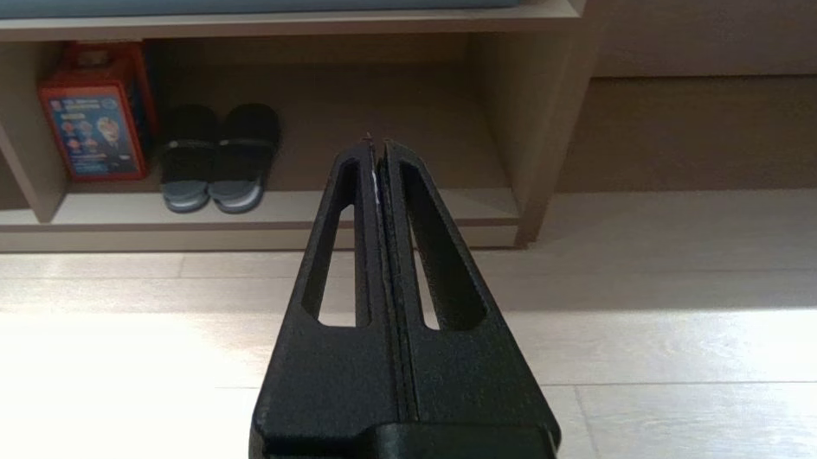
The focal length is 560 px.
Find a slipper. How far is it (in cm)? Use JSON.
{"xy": [250, 127], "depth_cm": 106.4}
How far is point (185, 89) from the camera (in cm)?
121.9
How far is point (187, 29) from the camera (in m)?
0.705
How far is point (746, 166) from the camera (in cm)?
110.5
